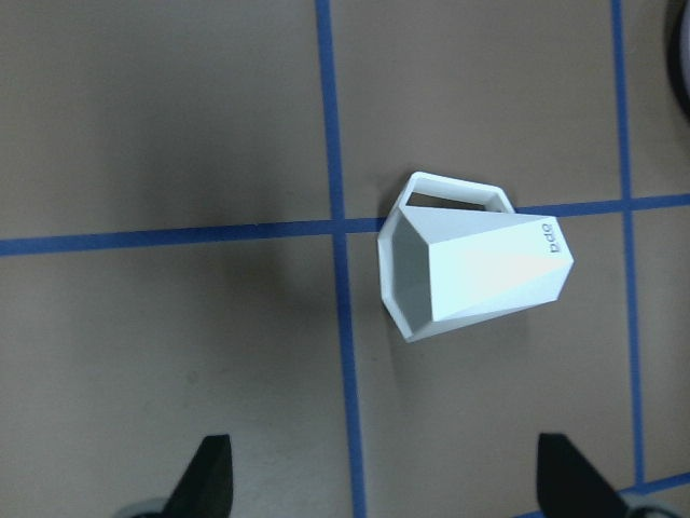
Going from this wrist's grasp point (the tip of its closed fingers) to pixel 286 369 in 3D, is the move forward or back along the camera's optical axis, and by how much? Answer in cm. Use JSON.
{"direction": "forward", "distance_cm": 17.7}

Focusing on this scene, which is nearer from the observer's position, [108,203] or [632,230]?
[108,203]

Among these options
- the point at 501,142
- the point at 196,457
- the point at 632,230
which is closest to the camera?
the point at 196,457

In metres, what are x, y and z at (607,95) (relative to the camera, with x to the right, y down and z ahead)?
(0.206, -0.130, 0.397)

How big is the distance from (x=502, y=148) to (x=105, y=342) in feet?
1.003

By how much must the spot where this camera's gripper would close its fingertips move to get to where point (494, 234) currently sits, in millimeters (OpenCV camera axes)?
(75, -73, 139)

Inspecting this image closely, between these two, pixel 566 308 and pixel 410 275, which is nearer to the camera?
pixel 410 275

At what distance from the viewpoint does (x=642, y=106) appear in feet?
1.331

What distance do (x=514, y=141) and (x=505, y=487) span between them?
0.264 m

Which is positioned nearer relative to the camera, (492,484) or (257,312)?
(257,312)

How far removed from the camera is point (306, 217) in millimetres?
338

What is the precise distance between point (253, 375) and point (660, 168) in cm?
36.5

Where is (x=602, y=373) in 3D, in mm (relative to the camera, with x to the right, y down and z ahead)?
(205, 94, 404)

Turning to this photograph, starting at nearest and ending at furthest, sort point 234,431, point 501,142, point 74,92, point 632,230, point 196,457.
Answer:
1. point 196,457
2. point 74,92
3. point 234,431
4. point 501,142
5. point 632,230

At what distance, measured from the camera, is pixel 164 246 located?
0.315m

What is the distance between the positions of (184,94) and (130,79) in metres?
0.032

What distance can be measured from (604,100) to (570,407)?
0.805 ft

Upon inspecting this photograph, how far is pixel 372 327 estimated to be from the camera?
35.2 centimetres

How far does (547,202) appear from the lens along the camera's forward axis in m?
0.386

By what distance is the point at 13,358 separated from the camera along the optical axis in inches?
11.61

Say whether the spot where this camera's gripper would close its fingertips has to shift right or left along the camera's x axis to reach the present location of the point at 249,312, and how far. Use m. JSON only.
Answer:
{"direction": "left", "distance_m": 0.078}

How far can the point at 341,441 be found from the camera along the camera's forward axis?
34.9cm

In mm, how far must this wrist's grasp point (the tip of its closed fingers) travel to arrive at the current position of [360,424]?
200

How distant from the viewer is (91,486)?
12.08 inches

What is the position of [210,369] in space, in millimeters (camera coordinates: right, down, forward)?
(-90, 72, 324)

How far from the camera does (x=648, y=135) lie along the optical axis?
408 mm

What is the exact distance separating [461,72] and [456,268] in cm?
16.4
